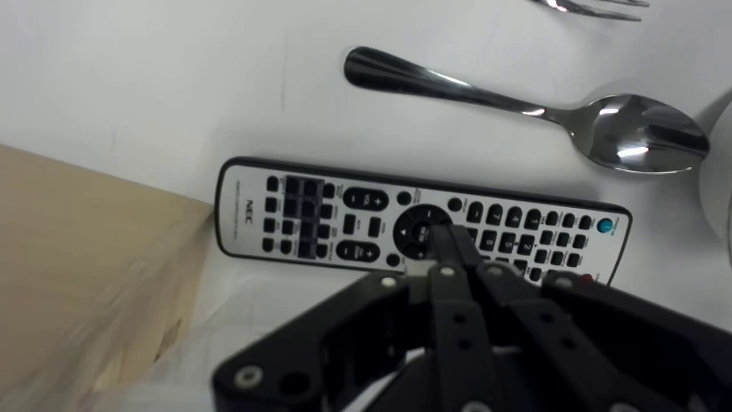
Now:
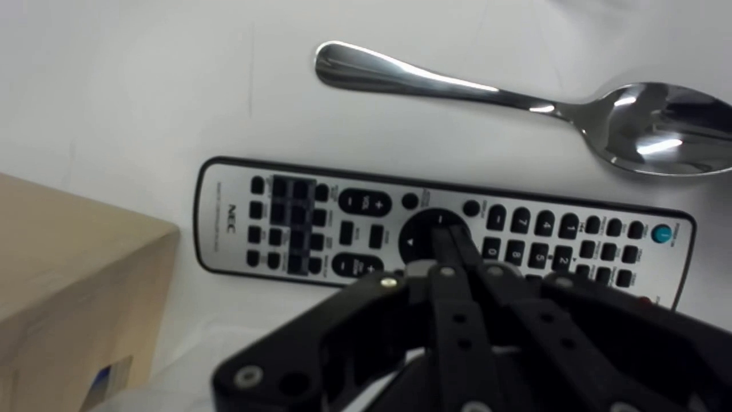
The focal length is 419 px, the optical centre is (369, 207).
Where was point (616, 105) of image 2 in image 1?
[601, 113]
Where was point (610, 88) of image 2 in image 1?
[596, 97]
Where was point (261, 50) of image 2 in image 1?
[292, 49]
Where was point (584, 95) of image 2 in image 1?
[573, 101]
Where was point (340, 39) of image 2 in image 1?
[368, 44]
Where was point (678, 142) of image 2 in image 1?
[648, 147]
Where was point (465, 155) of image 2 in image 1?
[470, 151]
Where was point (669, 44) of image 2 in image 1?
[649, 61]
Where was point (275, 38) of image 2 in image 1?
[306, 38]
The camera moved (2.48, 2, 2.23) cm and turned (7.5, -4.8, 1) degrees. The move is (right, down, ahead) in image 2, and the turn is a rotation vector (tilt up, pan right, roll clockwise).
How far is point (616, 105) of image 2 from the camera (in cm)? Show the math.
In image 1: (601, 113)
Lens distortion: small
Without the rotation = (601, 113) rotated by (-7.5, 4.8, -1) degrees = (642, 162)
Disparity in y = 162 - 105 = 57 px
Pixels from centre = 162 - 207 = -45 px
Depth = (focal length * move down - pixels from centre * move ahead) / disparity = (419 * 2 - (-45) * 2.23) / 57 = (838 - (-100.35)) / 57 = 938.35 / 57 = 16.5 cm
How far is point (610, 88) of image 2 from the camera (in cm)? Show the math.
In image 1: (596, 97)
Lens distortion: small
Without the rotation = (596, 97) rotated by (-7.5, 4.8, -1) degrees = (635, 146)
Disparity in y = 146 - 88 = 58 px
Pixels from centre = 146 - 207 = -61 px
Depth = (focal length * move down - pixels from centre * move ahead) / disparity = (419 * 2 - (-61) * 2.23) / 58 = (838 - (-136.03)) / 58 = 974.03 / 58 = 16.8 cm
